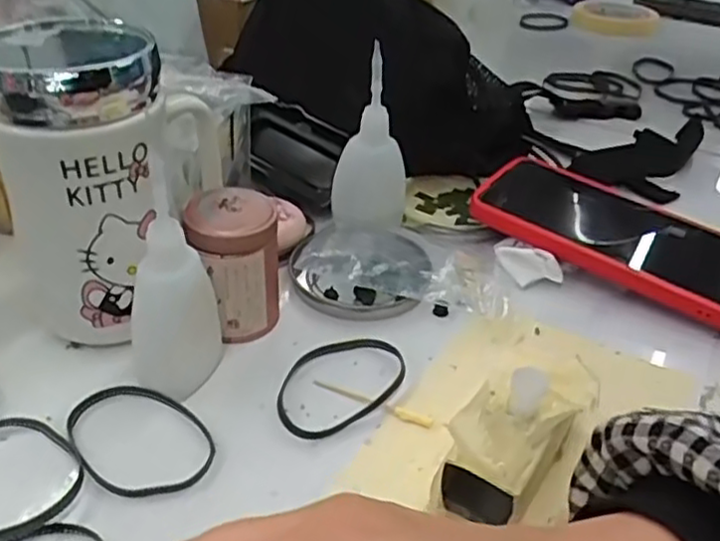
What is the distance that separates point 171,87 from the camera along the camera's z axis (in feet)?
1.390

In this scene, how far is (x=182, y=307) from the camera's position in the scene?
0.308 m

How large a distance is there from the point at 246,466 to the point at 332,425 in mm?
44

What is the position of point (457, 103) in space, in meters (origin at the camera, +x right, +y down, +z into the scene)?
(0.064, -0.110, 0.469)

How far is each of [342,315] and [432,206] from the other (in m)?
0.135

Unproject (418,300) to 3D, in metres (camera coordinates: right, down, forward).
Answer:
(0.030, 0.016, 0.373)

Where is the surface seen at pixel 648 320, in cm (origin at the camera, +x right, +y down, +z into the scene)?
(15.9, 2.8, 39.1)

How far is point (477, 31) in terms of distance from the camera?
36.41 inches

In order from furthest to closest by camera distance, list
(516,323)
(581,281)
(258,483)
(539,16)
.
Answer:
(539,16)
(581,281)
(516,323)
(258,483)

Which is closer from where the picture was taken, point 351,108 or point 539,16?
point 351,108

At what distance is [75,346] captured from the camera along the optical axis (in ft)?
1.145

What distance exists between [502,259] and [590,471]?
191 mm

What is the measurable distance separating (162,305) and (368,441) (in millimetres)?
106

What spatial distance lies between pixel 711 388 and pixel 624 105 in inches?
15.13

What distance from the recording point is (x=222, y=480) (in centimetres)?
28.9

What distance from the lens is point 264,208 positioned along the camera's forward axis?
1.121 ft

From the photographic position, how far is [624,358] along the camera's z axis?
14.38 inches

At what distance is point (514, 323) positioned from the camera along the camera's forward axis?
36.5 cm

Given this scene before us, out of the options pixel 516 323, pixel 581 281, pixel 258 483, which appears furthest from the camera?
pixel 581 281

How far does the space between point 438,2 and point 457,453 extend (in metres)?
0.761

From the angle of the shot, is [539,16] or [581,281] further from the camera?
[539,16]

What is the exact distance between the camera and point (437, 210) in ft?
1.568

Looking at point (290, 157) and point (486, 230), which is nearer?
point (486, 230)
